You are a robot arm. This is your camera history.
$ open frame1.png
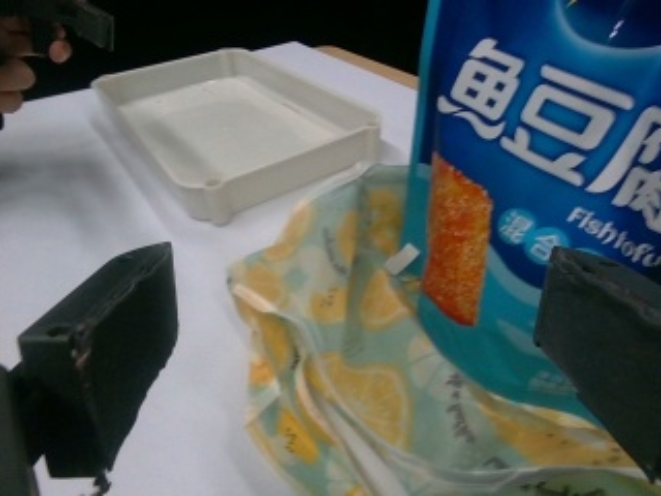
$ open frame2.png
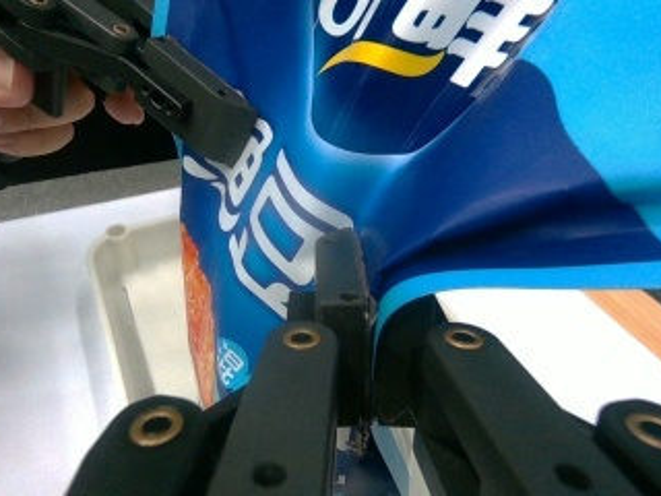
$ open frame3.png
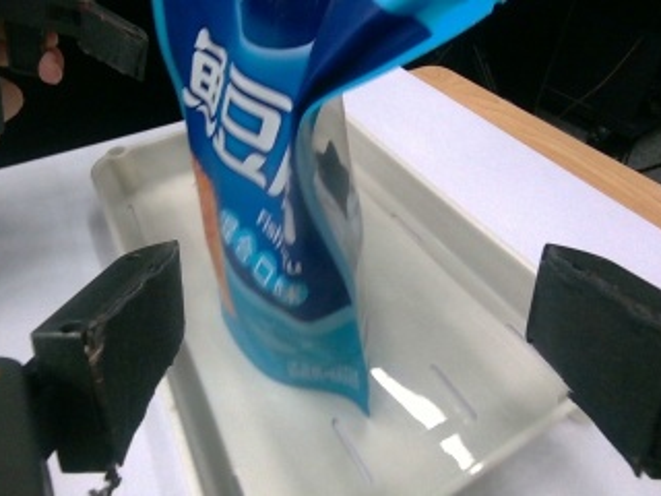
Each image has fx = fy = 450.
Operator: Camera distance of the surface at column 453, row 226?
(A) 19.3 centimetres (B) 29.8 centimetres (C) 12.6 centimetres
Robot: B
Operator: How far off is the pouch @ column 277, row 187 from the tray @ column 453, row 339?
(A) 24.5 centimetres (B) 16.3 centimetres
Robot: B
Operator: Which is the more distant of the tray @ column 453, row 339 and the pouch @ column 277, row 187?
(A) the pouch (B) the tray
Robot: B
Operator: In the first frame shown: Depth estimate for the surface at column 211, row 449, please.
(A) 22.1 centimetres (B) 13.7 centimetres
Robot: A
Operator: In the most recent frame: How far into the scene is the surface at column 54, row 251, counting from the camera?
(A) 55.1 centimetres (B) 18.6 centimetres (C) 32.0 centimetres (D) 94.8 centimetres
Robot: C
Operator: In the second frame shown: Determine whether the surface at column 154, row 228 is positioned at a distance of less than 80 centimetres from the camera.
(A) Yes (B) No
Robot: A
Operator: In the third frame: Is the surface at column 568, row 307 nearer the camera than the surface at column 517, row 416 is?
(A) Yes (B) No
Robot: A
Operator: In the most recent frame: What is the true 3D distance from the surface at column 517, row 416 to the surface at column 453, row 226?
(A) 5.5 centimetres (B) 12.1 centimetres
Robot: B
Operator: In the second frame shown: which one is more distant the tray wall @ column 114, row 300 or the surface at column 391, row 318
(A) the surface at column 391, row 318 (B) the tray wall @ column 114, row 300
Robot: B
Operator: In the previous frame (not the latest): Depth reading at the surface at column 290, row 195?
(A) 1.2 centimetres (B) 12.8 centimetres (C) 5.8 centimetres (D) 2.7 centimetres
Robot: B
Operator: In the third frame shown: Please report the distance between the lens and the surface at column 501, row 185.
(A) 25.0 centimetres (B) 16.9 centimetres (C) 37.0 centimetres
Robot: C
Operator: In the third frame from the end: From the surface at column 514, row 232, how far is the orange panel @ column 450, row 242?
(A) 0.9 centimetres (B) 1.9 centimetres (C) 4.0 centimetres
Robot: C
